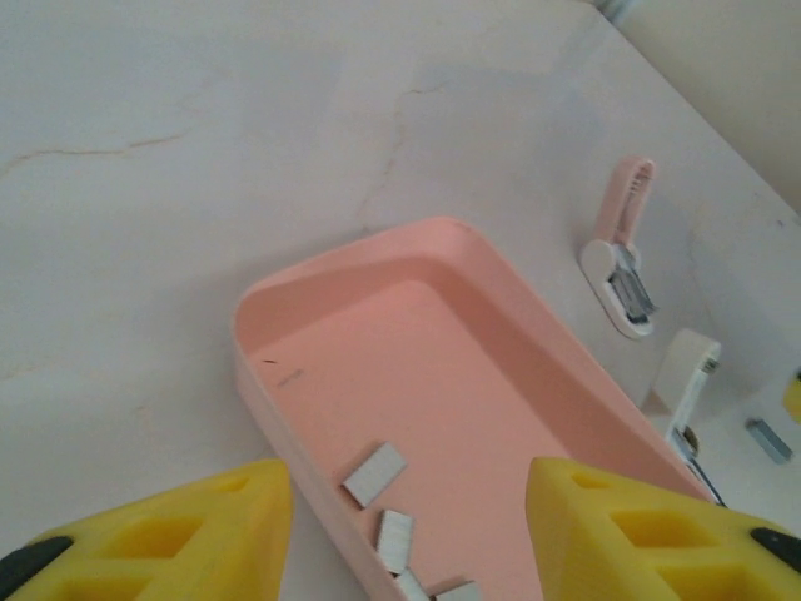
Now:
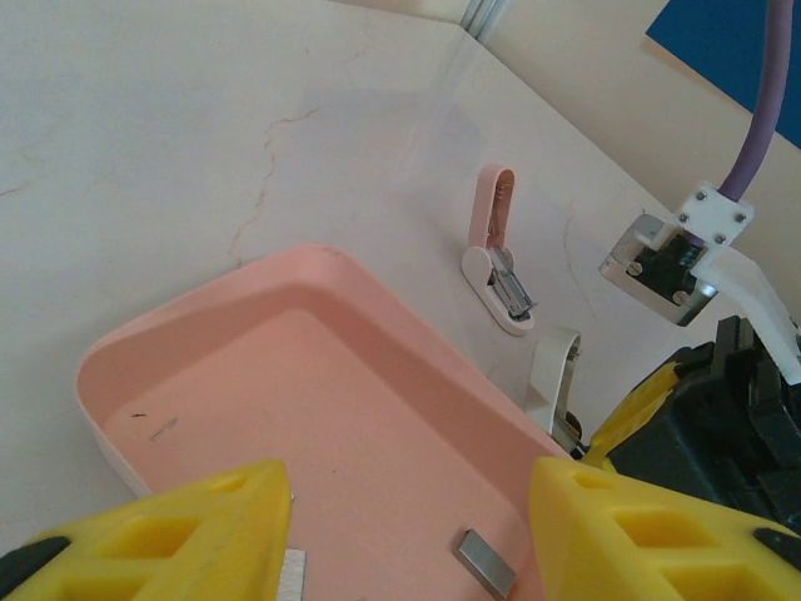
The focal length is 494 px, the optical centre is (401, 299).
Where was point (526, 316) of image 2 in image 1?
[644, 319]
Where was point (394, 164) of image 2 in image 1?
[518, 146]
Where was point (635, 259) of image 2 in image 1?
moved
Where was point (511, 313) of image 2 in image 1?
[629, 314]
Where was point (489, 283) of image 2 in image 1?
[609, 280]
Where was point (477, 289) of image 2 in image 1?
[594, 285]
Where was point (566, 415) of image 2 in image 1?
[684, 429]
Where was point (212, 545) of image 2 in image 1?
on the gripper
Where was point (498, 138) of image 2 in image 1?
[626, 129]
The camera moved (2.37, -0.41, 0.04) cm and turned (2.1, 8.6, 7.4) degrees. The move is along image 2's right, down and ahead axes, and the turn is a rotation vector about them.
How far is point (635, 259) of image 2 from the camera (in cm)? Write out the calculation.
Same point in image 1: it moved, so can't triangulate
Depth ~ 18.9 cm
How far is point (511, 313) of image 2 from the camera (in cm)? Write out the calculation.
Same point in image 1: (629, 314)
Lens distortion: small
Without the rotation = (629, 314) rotated by (-2.1, -8.6, -7.4) degrees = (546, 308)
Disparity in x = 546 - 511 = 35 px
Pixels from centre = 546 - 401 = 145 px
Depth = (focal length * move right - pixels from centre * move ahead) / disparity = (494 * 2.37 - 145 * 0.04) / 35 = (1170.78 - 5.8) / 35 = 1164.98 / 35 = 33.3 cm
